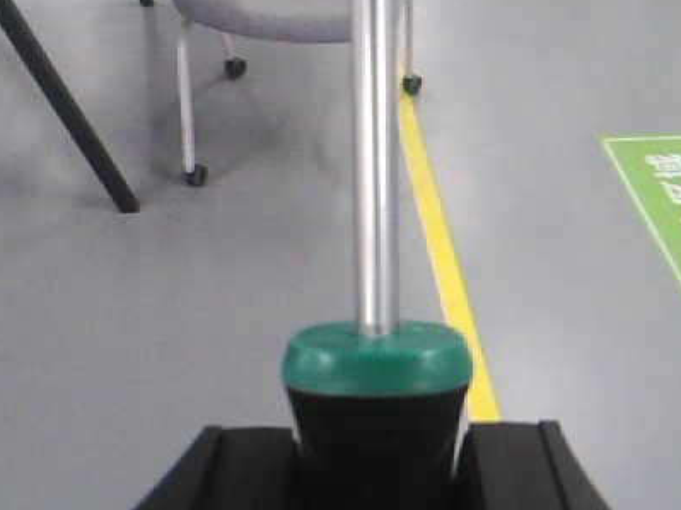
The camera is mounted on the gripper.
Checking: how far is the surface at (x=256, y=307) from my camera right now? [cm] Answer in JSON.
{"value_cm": 162.5}

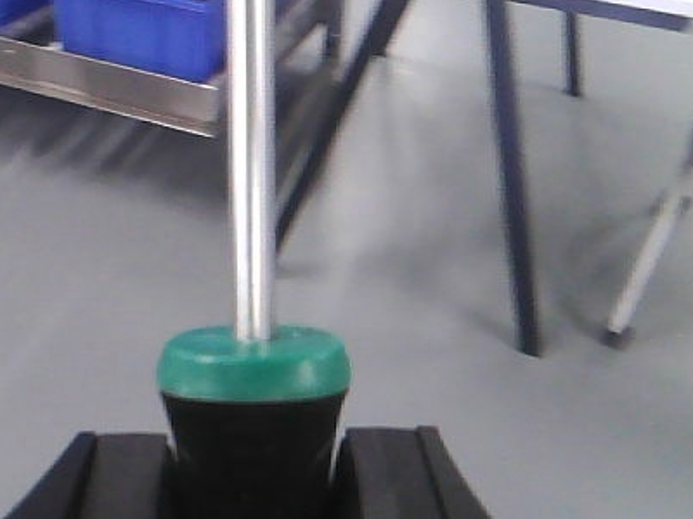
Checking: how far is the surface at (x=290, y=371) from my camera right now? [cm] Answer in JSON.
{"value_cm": 10.2}

